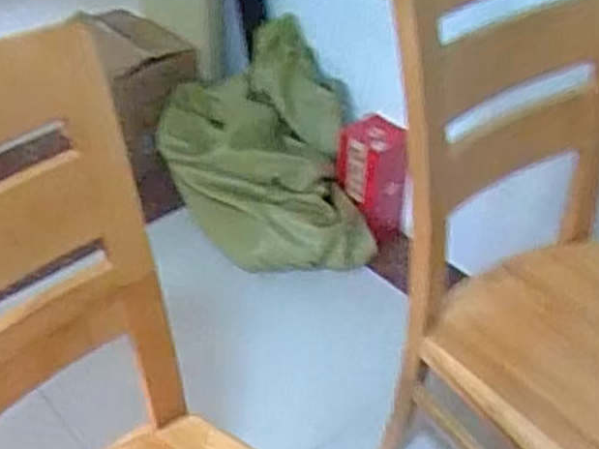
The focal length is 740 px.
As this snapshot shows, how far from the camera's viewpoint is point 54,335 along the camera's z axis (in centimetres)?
84.3

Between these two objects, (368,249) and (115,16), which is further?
(115,16)

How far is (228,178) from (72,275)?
1.03 m

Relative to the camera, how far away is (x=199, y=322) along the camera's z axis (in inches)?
73.35

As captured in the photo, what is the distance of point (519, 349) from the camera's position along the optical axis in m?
1.14

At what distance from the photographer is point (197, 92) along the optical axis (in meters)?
1.95

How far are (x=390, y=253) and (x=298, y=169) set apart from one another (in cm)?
29.7

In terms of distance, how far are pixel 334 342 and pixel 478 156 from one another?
767 millimetres

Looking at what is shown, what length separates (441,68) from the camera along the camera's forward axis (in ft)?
3.69

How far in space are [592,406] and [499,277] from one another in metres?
0.23

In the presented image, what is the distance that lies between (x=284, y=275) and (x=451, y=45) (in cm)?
87.4

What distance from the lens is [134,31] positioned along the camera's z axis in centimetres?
224.2

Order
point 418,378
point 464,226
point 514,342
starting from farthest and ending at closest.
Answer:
1. point 464,226
2. point 418,378
3. point 514,342

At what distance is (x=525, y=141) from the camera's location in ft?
3.62

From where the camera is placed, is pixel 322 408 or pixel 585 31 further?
pixel 322 408

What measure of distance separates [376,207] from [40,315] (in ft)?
3.61

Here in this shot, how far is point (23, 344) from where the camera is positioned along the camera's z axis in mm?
806

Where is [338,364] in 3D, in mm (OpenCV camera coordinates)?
(89, 323, 1716)

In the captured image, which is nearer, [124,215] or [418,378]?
[124,215]

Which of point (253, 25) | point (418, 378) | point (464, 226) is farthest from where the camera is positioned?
point (253, 25)

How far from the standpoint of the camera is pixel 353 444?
1.57 m

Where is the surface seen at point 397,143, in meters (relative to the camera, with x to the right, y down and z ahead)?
(0.222, -0.184, 1.734)

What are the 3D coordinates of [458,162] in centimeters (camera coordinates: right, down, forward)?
(23.2, -9.1, 111.6)
